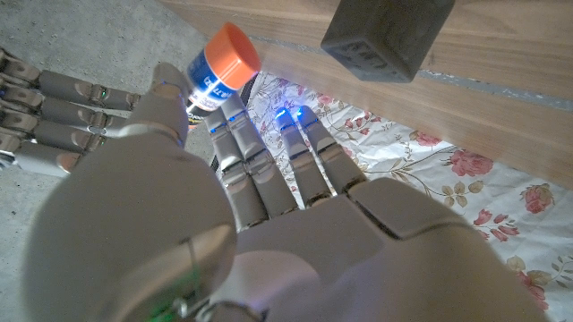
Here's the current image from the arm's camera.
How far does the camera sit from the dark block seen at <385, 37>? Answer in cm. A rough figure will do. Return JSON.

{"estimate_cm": 13}

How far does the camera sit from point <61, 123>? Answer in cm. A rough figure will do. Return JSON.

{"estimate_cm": 16}

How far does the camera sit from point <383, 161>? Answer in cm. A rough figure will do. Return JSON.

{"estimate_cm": 49}

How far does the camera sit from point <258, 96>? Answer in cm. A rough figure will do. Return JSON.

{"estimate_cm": 81}

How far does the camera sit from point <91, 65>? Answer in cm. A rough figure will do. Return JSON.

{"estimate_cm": 57}

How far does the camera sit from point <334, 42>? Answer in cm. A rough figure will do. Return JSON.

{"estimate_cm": 15}

